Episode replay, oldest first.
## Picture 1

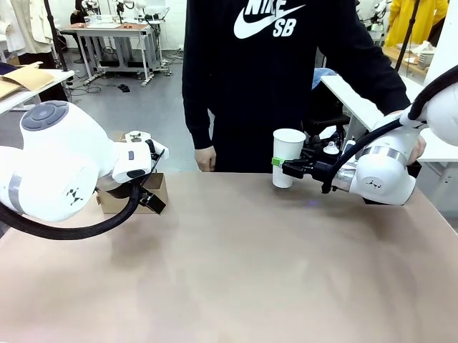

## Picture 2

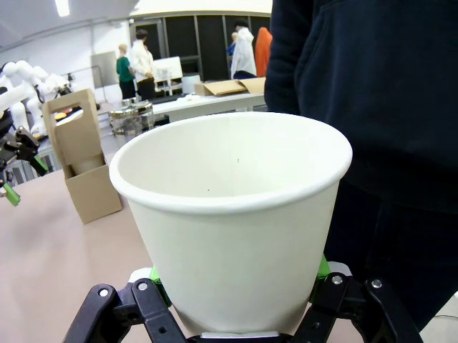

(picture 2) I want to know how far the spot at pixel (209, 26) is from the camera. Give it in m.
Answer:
6.05
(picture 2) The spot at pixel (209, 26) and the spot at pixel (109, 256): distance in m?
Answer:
7.03
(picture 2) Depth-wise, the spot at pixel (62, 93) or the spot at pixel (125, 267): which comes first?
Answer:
spot at pixel (125, 267)
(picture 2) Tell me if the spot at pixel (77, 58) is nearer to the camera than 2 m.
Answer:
no
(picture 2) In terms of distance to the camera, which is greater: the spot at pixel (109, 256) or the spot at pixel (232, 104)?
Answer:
spot at pixel (232, 104)
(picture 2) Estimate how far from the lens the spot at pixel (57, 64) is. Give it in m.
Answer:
4.58
